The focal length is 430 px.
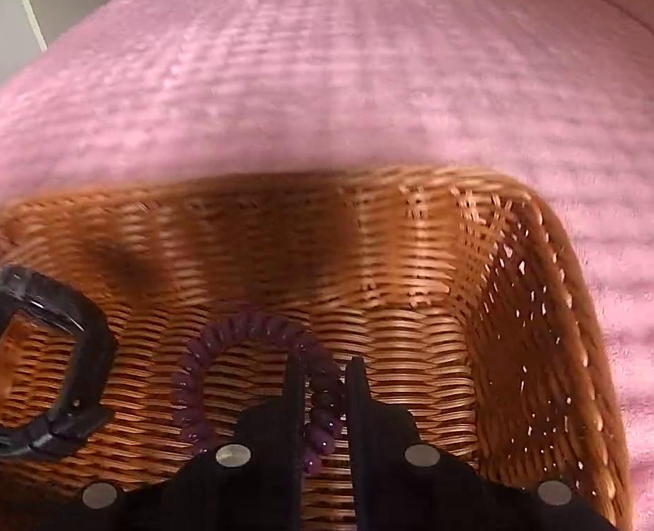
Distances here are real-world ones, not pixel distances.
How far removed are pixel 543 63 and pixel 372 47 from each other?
178 mm

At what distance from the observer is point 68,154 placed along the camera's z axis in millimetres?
325

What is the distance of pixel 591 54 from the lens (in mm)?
391

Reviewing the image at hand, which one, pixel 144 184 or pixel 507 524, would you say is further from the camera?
pixel 144 184

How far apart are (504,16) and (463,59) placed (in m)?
0.189

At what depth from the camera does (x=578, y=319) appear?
0.395ft

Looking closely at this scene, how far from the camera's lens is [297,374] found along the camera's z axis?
0.111 metres

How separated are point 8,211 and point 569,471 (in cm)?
27.6

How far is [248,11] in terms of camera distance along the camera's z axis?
51.9 cm

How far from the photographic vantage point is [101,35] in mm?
579

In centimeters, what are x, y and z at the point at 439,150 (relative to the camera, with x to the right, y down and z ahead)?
(7.5, -7.7, 27.5)

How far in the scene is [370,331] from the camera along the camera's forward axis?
18.7cm

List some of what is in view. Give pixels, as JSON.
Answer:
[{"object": "purple spiral bracelet", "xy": [216, 353]}]

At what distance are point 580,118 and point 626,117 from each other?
0.060 metres

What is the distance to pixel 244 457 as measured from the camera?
0.076 metres

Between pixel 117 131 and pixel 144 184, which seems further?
pixel 117 131

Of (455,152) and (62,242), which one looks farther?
(455,152)

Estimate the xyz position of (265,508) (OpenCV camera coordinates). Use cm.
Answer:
(-1.1, 4.3, 6.7)
